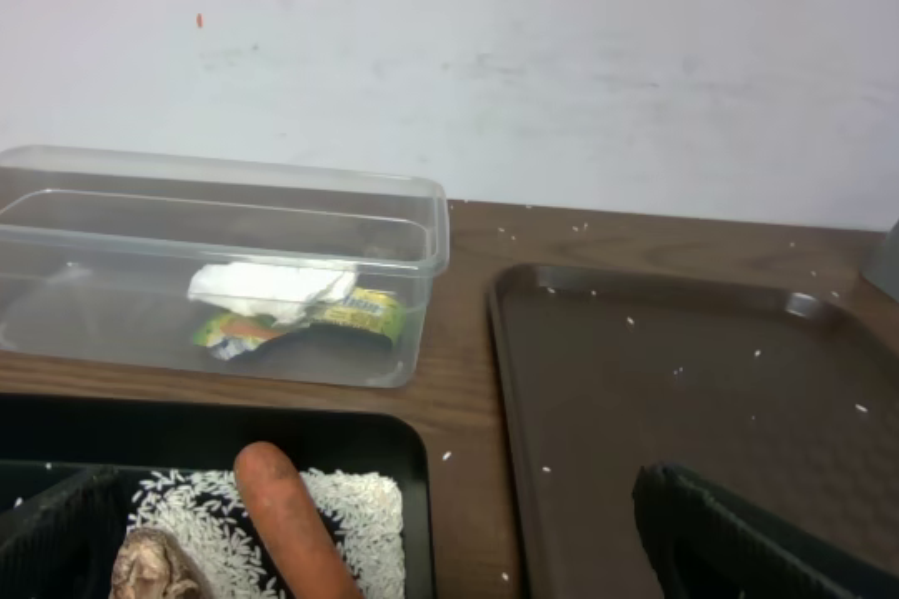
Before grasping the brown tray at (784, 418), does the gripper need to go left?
No
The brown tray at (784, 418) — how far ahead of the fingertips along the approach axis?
About 205mm
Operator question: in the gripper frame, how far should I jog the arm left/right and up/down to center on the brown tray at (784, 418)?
Right: 258mm, down: 147mm
